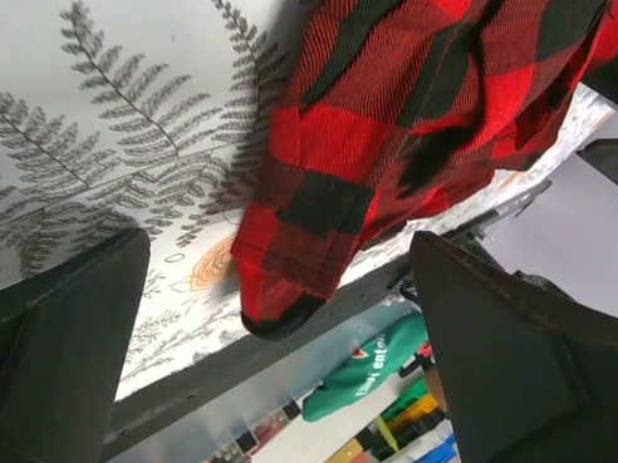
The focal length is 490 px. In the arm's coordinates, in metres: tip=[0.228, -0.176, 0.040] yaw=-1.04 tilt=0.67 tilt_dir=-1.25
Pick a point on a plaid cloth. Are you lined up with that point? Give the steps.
Plaid cloth: at (455, 33)
Where the gripper would land, going straight down: (255, 212)
Gap right in the picture ≈ 0.075 m
Gap up in the picture ≈ 0.033 m
Picture right, in the arm's axes = (cos(yaw), sin(yaw)) = (cos(-1.04), sin(-1.04)) = (0.506, -0.862)
Picture up, in the arm's axes = (-sin(yaw), cos(yaw)) = (0.862, 0.506)
Move = gap right · picture right + gap up · picture up = 0.075 · (0.506, -0.862) + 0.033 · (0.862, 0.506) = (0.066, -0.048) m
Target = tip + move = (0.228, -0.176) + (0.066, -0.048) = (0.294, -0.224) m
Distance to move = √(0.066² + (-0.048)²) = 0.082 m
Lined up (within 0.02 m)? 0.082 ≥ 0.02, so no
